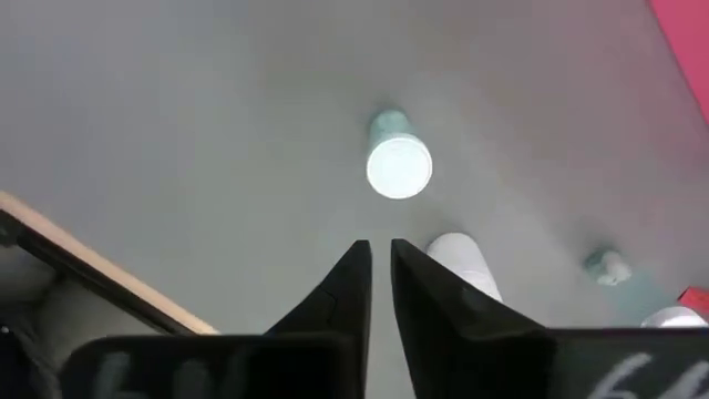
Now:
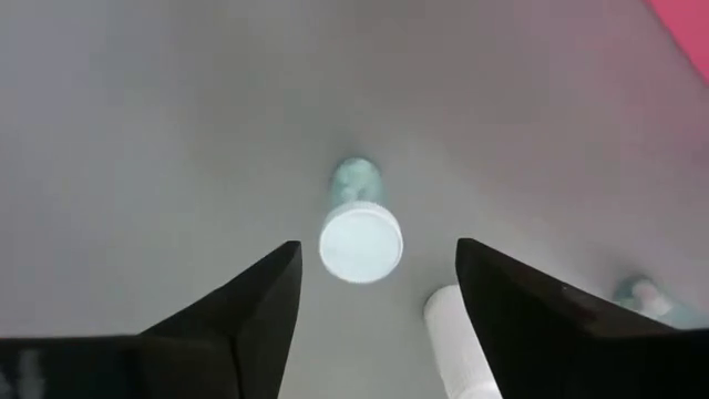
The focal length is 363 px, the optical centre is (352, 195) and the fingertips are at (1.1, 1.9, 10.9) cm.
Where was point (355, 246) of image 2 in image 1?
[393, 168]
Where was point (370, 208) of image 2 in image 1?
[409, 138]
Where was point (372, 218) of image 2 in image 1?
[410, 145]
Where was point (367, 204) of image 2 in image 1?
[407, 135]
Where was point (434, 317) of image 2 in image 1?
[439, 250]
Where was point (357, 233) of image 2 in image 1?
[397, 156]
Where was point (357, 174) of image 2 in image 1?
[393, 122]
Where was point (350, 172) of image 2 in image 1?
[387, 120]
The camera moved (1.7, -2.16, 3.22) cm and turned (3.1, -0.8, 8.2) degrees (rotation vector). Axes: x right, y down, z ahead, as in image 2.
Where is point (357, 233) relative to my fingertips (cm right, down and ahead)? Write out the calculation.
Match in image 1: (397, 156)
Lens distortion: small
Without the rotation = (397, 156) rotated by (-3.1, 0.8, -8.2) degrees = (397, 169)
Disparity in y = 169 − 233 = -64 px
Pixels from centre = 169 − 195 = -26 px
Depth = (focal length × move down − pixels from centre × move ahead) / disparity = (363 × (-2.16) − (-26) × 3.22) / (-64) = (-784.08 − (-83.72)) / (-64) = -700.36 / (-64) = 10.9 cm
Right of the camera = (x − centre x) × depth / focal length = (357 − 352) × 10.9 / 363 = 0.2 cm
Down from the camera = (y − centre y) × depth / focal length = (233 − 195) × 10.9 / 363 = 1.1 cm
From the fingertips = (right, down, depth) − fingertips = (0.2, 1.1, 10.9) − (1.1, 1.9, 10.9) = (-0.9, -0.8, 0.0) cm
Between the fingers? yes
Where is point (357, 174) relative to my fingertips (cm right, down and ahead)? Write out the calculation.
Match in image 1: (393, 122)
Lens distortion: small
Without the rotation = (393, 122) rotated by (-3.1, 0.8, -8.2) degrees = (388, 137)
Disparity in y = 137 − 174 = -37 px
Pixels from centre = 137 − 195 = -58 px
Depth = (focal length × move down − pixels from centre × move ahead) / disparity = (363 × (-2.16) − (-58) × 3.22) / (-37) = (-784.08 − (-186.76)) / (-37) = -597.32 / (-37) = 16.1 cm
Right of the camera = (x − centre x) × depth / focal length = (357 − 352) × 16.1 / 363 = 0.2 cm
Down from the camera = (y − centre y) × depth / focal length = (174 − 195) × 16.1 / 363 = -0.9 cm
From the fingertips = (right, down, depth) − fingertips = (0.2, -0.9, 16.1) − (1.1, 1.9, 10.9) = (-0.9, -2.8, 5.2) cm
Between the fingers? no
